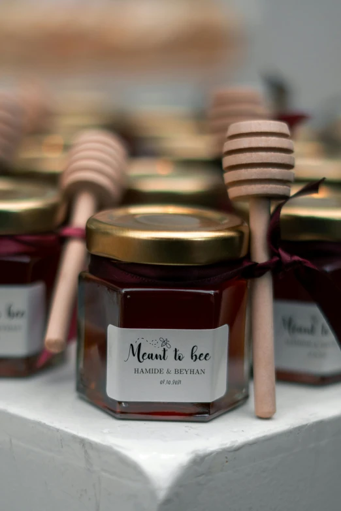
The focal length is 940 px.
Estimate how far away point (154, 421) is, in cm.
26.1
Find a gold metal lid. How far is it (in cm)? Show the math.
Position in the image: (167, 235)
Endpoints: (86, 233), (247, 237)
Span in pixels = √((247 − 86)² + (237 − 233)²) = 161 px
True span ≈ 4.4 cm
Depth = focal length × true span ÷ span in pixels = 940 × 4.4 ÷ 161 = 25.7 cm
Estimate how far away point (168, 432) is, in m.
0.255
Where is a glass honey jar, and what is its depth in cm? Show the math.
Position in the image: (163, 314)
Endpoints: (163, 418), (165, 207)
Span in pixels = √((165 − 163)² + (418 − 207)²) = 211 px
True span ≈ 5.8 cm
Depth = focal length × true span ÷ span in pixels = 940 × 5.8 ÷ 211 = 25.8 cm
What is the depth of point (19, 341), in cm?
28.3
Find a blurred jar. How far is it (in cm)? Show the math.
Position in the image: (174, 183)
Endpoints: (130, 178), (225, 190)
Span in pixels = √((225 − 130)² + (190 − 178)²) = 96 px
True span ≈ 3.4 cm
Depth = focal length × true span ÷ span in pixels = 940 × 3.4 ÷ 96 = 33.3 cm
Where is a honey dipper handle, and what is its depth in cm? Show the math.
Position in the image: (261, 313)
Endpoints: (257, 198), (265, 417)
Span in pixels = √((265 − 257)² + (417 − 198)²) = 219 px
True span ≈ 6.2 cm
Depth = focal length × true span ÷ span in pixels = 940 × 6.2 ÷ 219 = 26.6 cm
